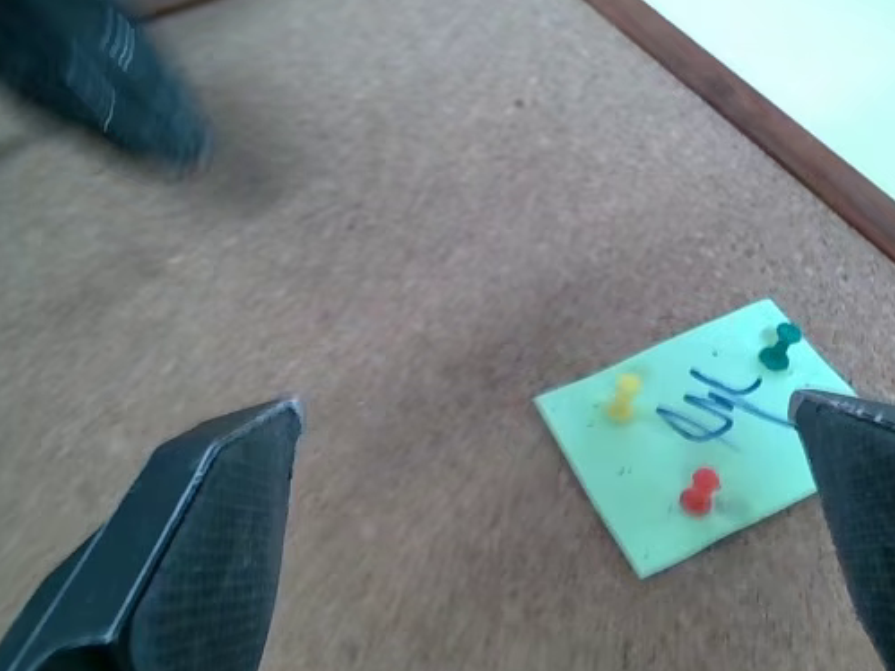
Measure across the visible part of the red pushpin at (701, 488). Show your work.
Real size ~ 1.2 cm
Edge pixels: (689, 514), (711, 469)
Apparent size = sqrt((711 - 689)**2 + (514 - 469)**2) = 50 px
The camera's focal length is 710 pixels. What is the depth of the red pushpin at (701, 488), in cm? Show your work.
Distance from the camera = focal length * real size / apparent size = 710 * 1.2 / 50 = 17.0 cm
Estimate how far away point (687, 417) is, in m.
0.181
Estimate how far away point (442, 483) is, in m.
0.172
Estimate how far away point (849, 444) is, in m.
0.088
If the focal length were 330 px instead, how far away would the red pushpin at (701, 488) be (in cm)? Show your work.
Distance from the camera = focal length * real size / apparent size = 330 * 1.2 / 50 = 7.9 cm
